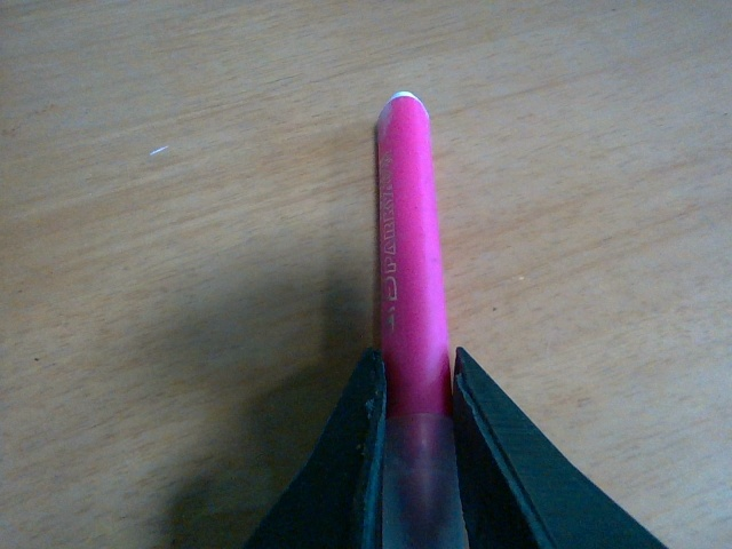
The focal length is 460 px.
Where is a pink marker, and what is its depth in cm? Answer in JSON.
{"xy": [415, 342], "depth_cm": 9.4}
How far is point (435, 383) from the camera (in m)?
0.09
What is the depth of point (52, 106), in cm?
14.4
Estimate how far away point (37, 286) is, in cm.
11.3
